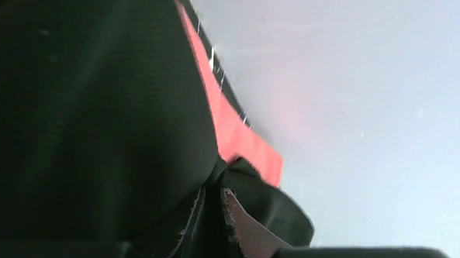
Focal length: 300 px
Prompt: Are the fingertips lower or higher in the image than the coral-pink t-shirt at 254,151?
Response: lower

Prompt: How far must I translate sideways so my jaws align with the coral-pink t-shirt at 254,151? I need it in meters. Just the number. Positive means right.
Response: 0.028

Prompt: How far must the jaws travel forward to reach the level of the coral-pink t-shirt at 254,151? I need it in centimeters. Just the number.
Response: 4.6

